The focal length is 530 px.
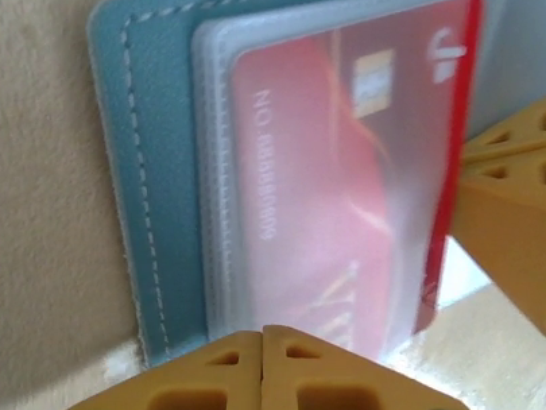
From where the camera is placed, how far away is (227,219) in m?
0.088

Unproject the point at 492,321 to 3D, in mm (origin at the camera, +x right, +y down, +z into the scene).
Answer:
(83, 44, 206)

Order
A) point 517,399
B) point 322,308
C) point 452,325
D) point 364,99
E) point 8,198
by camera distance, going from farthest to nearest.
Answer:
1. point 517,399
2. point 452,325
3. point 322,308
4. point 364,99
5. point 8,198

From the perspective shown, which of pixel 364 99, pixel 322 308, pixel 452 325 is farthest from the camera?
pixel 452 325

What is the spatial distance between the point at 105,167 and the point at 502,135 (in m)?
0.092

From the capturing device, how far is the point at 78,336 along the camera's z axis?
9.0 cm

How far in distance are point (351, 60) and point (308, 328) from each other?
0.057 meters

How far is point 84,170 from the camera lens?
0.076m

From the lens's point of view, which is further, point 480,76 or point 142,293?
point 480,76

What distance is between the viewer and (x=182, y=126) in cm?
7.8

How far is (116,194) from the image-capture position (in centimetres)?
7.9

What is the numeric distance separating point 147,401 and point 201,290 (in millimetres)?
28

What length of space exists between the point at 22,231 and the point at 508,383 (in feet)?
0.801

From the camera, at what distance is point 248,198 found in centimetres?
8.8

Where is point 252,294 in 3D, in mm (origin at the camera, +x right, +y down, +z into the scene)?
(-4, 16, 99)

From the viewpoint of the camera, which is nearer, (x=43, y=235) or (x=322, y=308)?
(x=43, y=235)

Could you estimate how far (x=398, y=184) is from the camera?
0.108 meters

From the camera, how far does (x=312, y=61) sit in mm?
82

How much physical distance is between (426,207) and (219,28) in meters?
0.066

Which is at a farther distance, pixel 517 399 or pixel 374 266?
pixel 517 399

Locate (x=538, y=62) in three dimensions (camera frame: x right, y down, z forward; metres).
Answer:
(0.070, -0.037, 0.137)

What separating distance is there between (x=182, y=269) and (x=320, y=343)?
0.026 metres

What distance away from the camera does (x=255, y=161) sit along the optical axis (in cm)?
8.5
